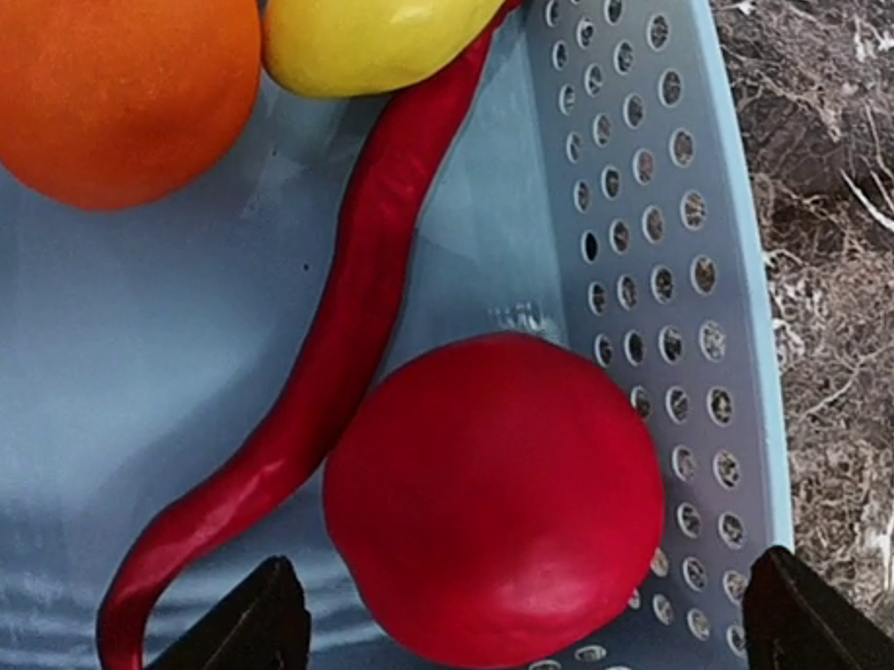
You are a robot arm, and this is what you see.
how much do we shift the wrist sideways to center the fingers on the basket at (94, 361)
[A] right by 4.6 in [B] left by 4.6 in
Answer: [B] left by 4.6 in
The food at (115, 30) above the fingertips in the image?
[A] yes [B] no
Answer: [A] yes
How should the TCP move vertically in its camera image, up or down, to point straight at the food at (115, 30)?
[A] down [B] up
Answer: [B] up
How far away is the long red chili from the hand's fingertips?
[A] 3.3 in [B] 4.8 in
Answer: [A] 3.3 in
